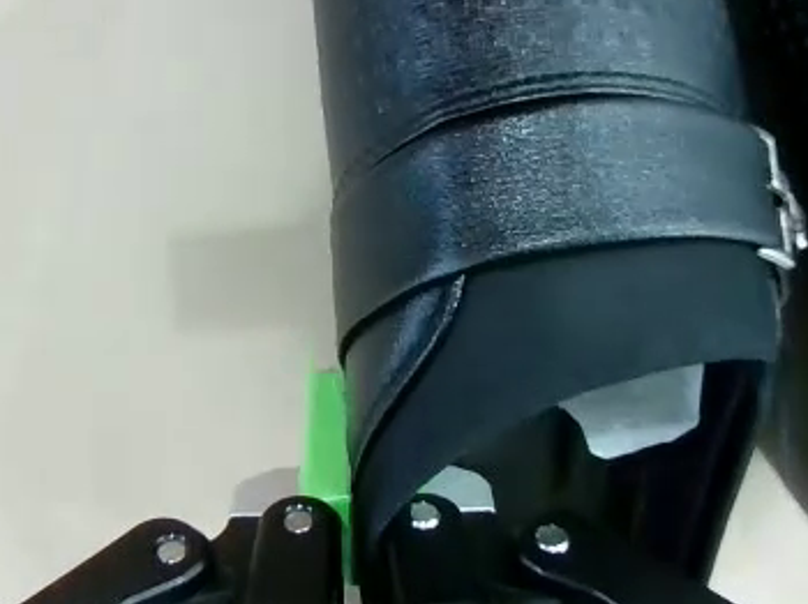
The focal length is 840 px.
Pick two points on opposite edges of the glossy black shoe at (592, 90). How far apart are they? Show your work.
Physical size ≈ 6.4 cm
Opposite edges: (327, 115), (736, 77)
Apparent size = √((736 − 327)² + (115 − 77)²) = 411 px
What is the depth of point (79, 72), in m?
0.20
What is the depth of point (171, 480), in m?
0.23
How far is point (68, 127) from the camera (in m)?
0.21
